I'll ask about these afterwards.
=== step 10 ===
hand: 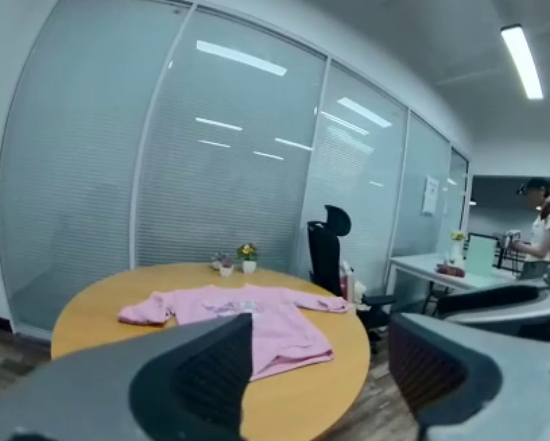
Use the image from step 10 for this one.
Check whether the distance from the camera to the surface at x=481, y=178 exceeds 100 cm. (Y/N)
Y
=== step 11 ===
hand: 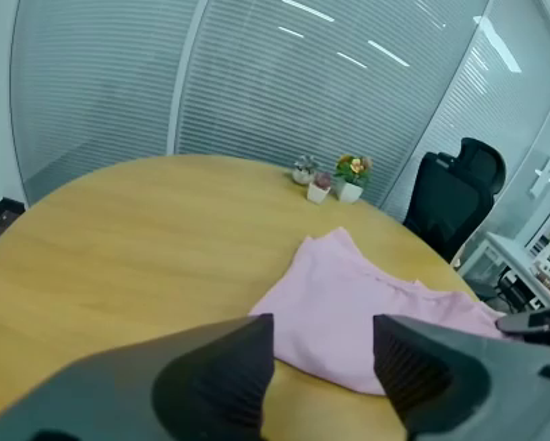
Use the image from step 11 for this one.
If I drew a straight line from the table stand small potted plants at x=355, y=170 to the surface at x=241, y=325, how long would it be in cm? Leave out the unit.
56
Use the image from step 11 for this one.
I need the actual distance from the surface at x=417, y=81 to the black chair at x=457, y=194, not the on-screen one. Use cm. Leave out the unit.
55
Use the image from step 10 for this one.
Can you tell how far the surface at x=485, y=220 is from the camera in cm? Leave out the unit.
242
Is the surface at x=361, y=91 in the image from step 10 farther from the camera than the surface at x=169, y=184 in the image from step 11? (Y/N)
Y
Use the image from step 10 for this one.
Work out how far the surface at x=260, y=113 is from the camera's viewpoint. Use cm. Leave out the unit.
132
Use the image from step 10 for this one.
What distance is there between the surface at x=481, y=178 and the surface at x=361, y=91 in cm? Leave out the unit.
315
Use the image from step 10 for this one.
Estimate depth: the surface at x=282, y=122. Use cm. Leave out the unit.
137
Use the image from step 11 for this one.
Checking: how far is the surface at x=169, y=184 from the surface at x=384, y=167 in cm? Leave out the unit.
94
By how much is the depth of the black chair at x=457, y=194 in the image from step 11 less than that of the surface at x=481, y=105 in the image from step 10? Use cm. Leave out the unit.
157
